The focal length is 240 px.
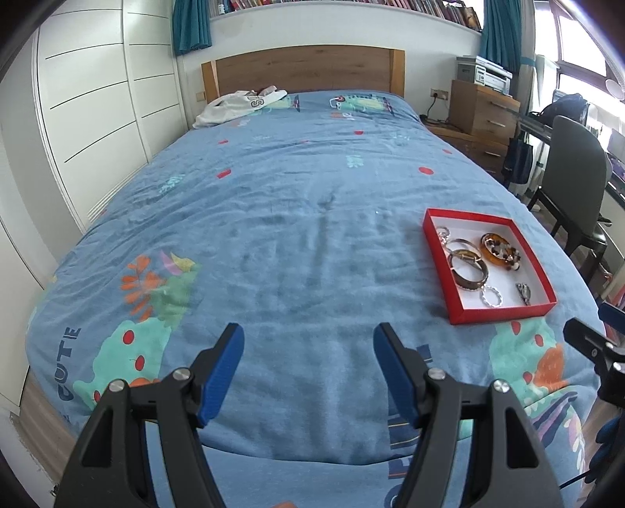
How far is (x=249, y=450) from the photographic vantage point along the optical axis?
183 millimetres

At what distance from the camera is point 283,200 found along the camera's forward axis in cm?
45.8

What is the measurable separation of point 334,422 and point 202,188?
0.552m

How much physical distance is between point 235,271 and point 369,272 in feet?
0.632

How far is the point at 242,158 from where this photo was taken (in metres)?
0.653

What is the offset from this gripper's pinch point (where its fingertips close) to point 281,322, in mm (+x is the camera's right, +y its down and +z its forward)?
(-33, 37, 152)

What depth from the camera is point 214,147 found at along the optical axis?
0.803m

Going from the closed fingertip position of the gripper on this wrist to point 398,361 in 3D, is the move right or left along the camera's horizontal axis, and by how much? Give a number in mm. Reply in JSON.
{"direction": "right", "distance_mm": 34}

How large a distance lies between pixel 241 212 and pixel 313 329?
280mm

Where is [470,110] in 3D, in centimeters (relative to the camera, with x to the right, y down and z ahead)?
(119.4, -112.8, 119.8)

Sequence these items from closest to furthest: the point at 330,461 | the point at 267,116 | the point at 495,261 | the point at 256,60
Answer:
the point at 330,461 → the point at 495,261 → the point at 267,116 → the point at 256,60

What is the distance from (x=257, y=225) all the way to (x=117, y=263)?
1.040 feet

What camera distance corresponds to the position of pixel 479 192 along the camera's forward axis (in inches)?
18.73

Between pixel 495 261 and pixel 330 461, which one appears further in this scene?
pixel 495 261

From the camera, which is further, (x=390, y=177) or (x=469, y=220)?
(x=390, y=177)

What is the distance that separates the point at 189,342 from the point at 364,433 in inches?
9.05

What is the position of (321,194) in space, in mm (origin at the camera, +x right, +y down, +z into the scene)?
(24, -136, 466)

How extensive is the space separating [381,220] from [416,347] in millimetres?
229

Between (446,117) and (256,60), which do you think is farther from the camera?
(446,117)

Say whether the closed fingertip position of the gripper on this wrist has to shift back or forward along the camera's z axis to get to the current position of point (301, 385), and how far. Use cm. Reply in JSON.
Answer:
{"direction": "forward", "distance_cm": 9.6}

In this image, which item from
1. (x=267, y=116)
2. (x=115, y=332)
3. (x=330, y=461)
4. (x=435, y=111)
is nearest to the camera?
(x=330, y=461)

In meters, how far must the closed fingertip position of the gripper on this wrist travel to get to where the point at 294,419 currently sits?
0.143

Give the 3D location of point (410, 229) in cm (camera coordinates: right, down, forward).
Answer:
(17.1, -5.7, 37.9)

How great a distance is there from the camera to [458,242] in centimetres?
35.9

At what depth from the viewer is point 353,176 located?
0.528m

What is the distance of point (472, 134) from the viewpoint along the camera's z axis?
128.1cm

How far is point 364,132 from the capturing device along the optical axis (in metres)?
0.840
